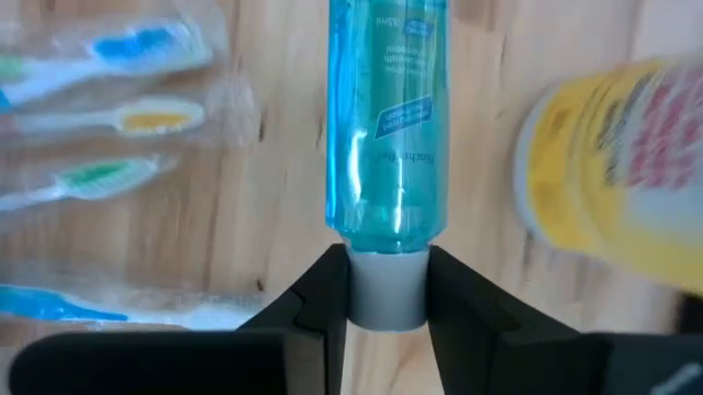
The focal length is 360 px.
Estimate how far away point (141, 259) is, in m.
0.15
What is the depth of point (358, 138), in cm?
8.7
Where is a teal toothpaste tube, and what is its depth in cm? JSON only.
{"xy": [383, 121], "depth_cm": 8.6}
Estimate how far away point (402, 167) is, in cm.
8.6
